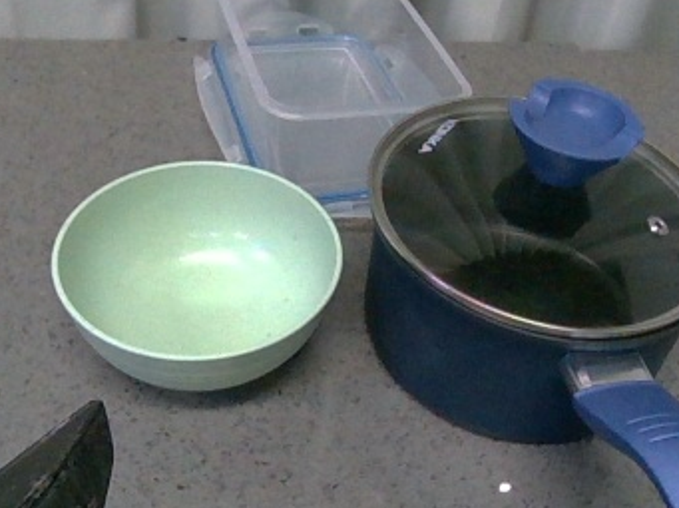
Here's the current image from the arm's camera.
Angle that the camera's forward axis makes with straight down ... 49 deg
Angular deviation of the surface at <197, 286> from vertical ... 74 deg
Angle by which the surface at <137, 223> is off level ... 66 deg
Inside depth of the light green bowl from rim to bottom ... 52 millimetres
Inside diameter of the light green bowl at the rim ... 125 millimetres
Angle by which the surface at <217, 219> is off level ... 66 deg
